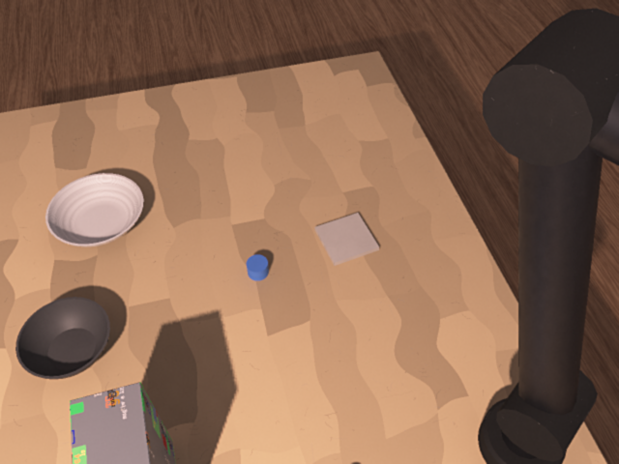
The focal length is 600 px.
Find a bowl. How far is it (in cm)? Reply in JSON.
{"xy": [94, 210], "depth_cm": 90.5}
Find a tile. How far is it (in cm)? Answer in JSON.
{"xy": [346, 239], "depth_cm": 86.1}
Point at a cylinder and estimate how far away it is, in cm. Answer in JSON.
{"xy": [257, 268], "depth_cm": 81.4}
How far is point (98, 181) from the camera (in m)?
0.92
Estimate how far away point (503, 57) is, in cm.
224.4
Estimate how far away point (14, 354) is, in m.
0.76
